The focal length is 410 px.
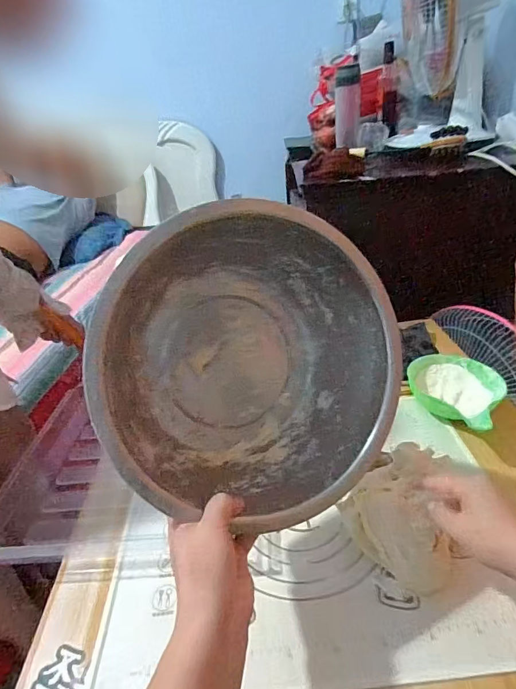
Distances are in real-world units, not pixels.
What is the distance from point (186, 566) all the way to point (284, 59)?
221.6 centimetres

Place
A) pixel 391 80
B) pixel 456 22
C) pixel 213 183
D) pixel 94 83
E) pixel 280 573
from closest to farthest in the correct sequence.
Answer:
pixel 280 573 → pixel 456 22 → pixel 391 80 → pixel 94 83 → pixel 213 183

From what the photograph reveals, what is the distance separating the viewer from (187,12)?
1808 mm

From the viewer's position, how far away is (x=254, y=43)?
189.4cm

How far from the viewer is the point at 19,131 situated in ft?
5.384

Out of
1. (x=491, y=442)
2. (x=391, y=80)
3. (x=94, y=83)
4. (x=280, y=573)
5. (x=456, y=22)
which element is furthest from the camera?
(x=94, y=83)

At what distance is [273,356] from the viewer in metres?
0.500

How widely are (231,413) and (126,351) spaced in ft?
0.463

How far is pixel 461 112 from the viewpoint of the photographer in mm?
1184

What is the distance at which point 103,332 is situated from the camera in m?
0.325

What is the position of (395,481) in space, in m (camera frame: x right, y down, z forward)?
(0.175, 0.173, 0.518)

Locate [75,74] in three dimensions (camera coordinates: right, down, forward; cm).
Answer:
(-80.0, -118.1, 178.8)

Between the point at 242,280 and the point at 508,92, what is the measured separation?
123.0cm

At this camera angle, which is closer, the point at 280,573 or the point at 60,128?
the point at 280,573

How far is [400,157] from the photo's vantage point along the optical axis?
3.947 ft

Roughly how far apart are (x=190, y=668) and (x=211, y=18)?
2306mm

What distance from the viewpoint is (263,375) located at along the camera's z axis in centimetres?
49.8

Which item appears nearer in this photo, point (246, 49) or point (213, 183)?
point (246, 49)

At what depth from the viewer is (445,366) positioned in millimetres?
737

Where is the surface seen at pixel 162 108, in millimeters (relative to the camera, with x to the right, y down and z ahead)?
(-468, -1158, 2004)

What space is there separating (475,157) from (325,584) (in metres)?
1.041

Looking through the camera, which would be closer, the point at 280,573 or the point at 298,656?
the point at 298,656

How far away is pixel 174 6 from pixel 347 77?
1.100 meters
